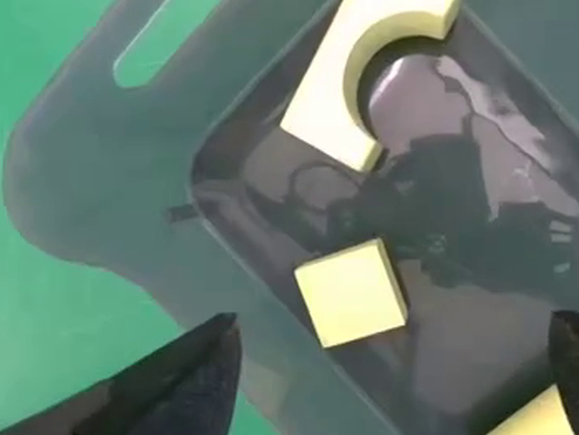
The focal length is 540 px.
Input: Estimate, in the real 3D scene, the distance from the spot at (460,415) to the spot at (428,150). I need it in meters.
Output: 0.10m
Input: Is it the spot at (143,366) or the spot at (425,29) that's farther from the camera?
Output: the spot at (425,29)
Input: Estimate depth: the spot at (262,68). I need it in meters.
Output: 0.20m
